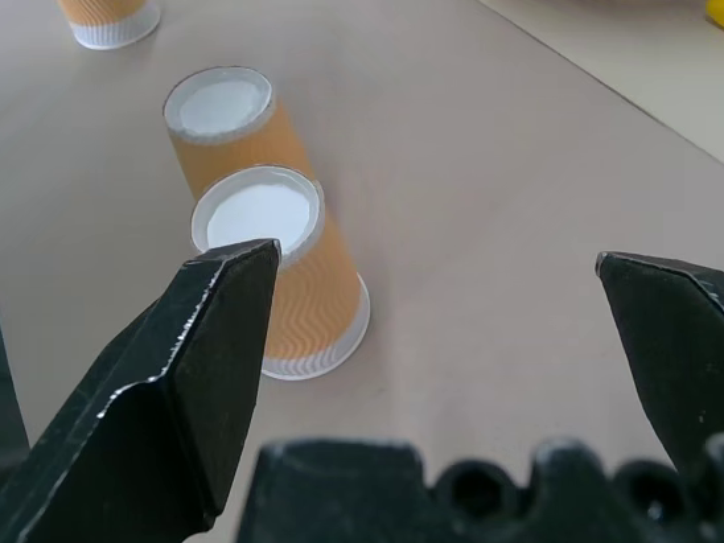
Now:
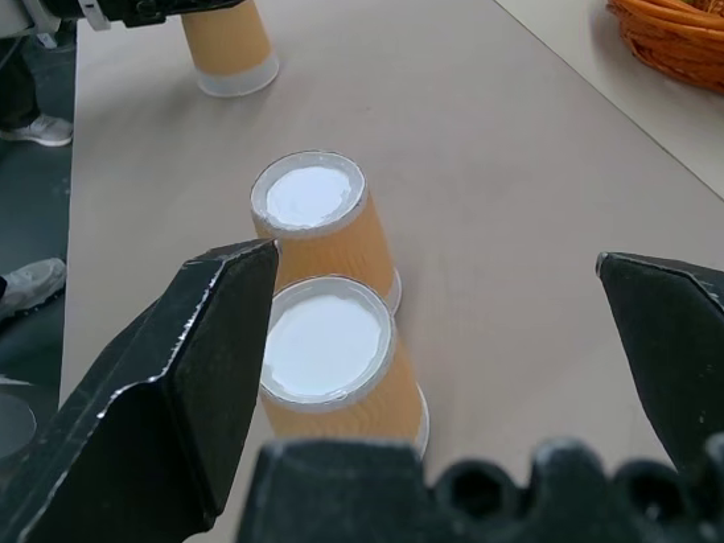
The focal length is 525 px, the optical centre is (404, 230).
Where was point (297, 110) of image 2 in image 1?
[188, 52]
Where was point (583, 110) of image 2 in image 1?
[462, 16]
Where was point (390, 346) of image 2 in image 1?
[320, 214]
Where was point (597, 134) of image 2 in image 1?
[478, 35]
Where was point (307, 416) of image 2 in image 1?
hidden
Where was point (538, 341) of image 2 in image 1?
[452, 215]
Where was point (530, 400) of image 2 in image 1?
[453, 263]
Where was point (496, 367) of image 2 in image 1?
[419, 243]
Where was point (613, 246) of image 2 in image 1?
[505, 127]
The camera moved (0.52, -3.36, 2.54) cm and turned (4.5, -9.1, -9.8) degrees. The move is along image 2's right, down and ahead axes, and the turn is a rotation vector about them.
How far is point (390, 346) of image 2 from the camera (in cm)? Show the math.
In image 1: (320, 214)
Lens distortion: small
Corrected for the turn = (320, 214) rotated by (-4.5, 9.1, 9.8) degrees = (404, 248)
Disparity in y = 248 - 346 = -98 px
Pixels from centre = 248 - 230 = 18 px
Depth = (focal length * move down - pixels from centre * move ahead) / disparity = (525 * (-3.36) - 18 * 2.54) / (-98) = (-1764 - 45.72) / (-98) = -1809.72 / (-98) = 18.5 cm
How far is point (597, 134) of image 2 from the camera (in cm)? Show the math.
In image 1: (478, 35)
Lens distortion: small
Corrected for the turn = (478, 35) rotated by (-4.5, 9.1, 9.8) degrees = (592, 96)
Disparity in y = 96 - 134 = -38 px
Pixels from centre = 96 - 230 = -134 px
Depth = (focal length * move down - pixels from centre * move ahead) / disparity = (525 * (-3.36) - (-134) * 2.54) / (-38) = (-1764 - (-340.36)) / (-38) = -1423.64 / (-38) = 37.5 cm
